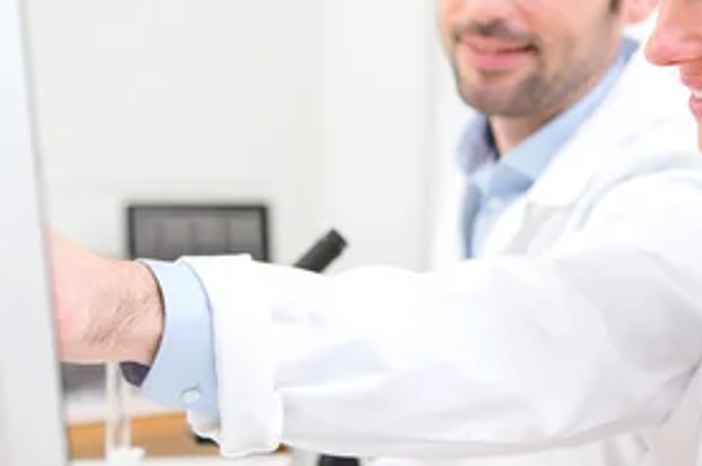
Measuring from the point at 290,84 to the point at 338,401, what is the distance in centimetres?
241

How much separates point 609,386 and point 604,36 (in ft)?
2.42

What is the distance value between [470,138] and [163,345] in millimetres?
1106

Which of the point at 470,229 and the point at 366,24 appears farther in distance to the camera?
the point at 366,24

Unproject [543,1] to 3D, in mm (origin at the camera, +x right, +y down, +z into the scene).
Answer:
(233, -280, 2030)

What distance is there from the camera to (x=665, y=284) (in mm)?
1486

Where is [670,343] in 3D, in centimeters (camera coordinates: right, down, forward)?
(28, 10, 147)

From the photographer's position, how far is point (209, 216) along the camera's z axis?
352 centimetres

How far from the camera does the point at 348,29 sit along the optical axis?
361 cm

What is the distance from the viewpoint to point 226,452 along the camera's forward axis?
4.12ft

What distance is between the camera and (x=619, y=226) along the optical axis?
155 centimetres

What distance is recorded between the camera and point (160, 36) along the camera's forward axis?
358 centimetres

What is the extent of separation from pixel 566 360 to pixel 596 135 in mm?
470

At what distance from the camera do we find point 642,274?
4.85ft

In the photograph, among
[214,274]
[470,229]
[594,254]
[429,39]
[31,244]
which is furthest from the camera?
[429,39]

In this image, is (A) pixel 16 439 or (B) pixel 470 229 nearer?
(A) pixel 16 439

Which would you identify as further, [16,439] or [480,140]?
[480,140]

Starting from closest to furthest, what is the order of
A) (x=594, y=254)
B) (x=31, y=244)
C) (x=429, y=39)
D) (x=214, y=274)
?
(x=31, y=244) < (x=214, y=274) < (x=594, y=254) < (x=429, y=39)

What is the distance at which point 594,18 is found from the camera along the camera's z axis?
6.68 ft

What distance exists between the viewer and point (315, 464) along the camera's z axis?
172cm

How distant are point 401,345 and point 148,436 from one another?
1383 millimetres

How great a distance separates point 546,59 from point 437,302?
718mm

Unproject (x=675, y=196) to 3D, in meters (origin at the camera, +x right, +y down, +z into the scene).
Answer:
(0.31, -0.04, 1.60)
